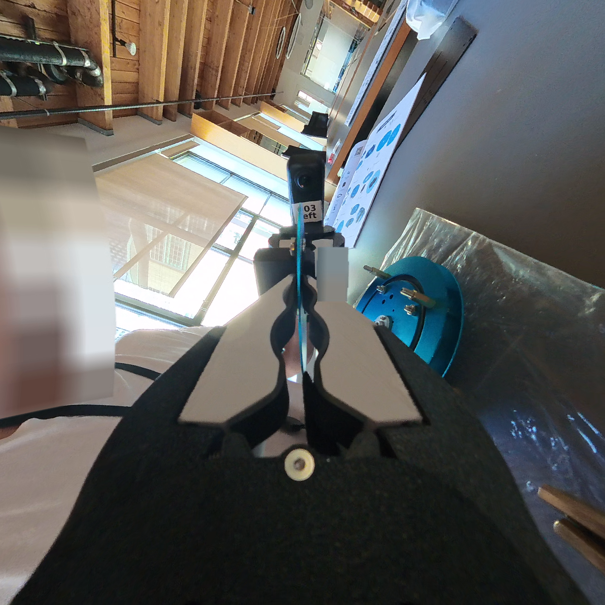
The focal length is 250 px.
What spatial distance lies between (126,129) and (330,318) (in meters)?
4.83

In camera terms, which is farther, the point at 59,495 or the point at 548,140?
the point at 59,495

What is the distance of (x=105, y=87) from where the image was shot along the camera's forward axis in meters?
2.81

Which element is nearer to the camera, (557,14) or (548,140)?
(548,140)

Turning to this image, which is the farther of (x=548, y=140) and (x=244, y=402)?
(x=548, y=140)

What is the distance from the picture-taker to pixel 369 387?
7.2 centimetres

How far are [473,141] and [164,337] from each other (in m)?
0.46

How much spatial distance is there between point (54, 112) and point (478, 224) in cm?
325.6

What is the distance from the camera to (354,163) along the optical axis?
61.9 centimetres

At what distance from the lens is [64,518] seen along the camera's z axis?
20.9 centimetres

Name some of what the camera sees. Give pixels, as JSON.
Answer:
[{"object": "printed sheet", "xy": [370, 183]}]

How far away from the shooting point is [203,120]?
4.25 metres

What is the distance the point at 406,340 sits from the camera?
0.16 metres

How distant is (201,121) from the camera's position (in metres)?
4.26

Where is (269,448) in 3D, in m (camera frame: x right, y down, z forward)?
(-0.041, 0.180, 0.314)

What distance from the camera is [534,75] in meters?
0.18

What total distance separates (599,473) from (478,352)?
0.06 meters

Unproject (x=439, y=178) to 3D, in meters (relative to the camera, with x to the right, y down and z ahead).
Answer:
(0.135, -0.122, 0.250)
